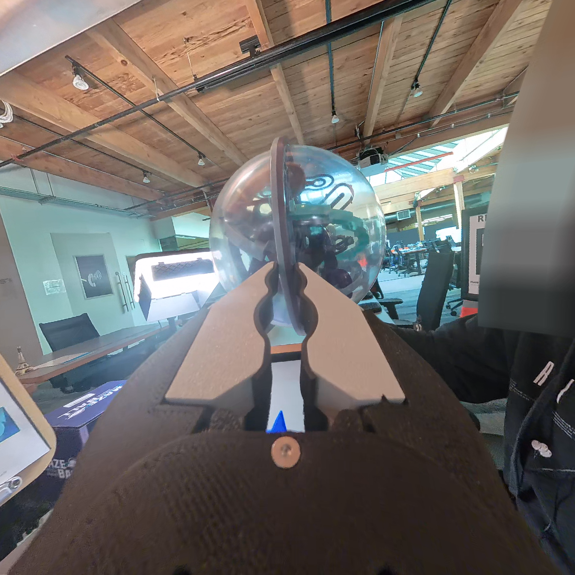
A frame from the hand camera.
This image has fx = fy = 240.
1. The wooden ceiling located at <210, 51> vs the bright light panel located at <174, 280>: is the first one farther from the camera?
yes
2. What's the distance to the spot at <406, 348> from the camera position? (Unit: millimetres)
approximately 80 millimetres
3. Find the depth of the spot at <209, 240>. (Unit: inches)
approximately 7.0 inches
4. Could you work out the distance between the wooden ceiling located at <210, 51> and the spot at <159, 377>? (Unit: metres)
approximately 3.621 metres
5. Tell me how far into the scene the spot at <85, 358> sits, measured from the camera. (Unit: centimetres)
approximately 153.1 centimetres
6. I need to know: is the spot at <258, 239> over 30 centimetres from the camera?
no
